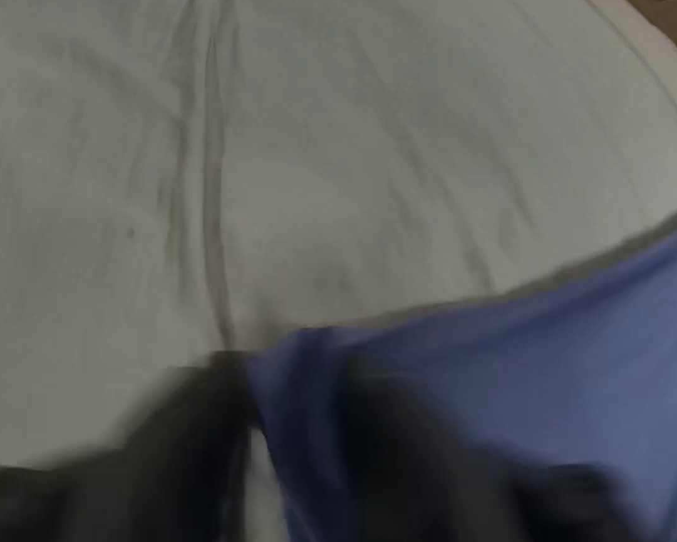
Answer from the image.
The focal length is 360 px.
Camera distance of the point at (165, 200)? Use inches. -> ~5.0 in
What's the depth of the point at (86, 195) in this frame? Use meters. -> ~0.122 m
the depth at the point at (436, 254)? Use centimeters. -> ~14.0 cm
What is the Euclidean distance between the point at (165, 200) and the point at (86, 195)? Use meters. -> ~0.038 m
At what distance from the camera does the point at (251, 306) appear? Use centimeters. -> ~12.1 cm
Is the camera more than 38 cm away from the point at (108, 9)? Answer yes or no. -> no
